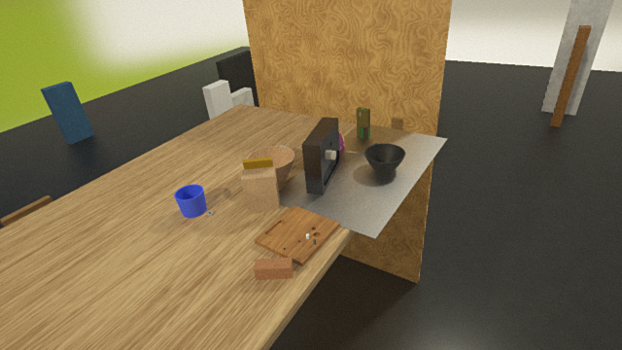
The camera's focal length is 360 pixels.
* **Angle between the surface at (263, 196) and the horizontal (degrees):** 90
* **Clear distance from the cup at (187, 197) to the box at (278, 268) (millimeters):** 263
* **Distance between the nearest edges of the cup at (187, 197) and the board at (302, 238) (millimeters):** 197
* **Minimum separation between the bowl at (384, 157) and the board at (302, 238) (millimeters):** 235
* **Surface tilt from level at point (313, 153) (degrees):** 90
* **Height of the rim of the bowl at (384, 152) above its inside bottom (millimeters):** 49
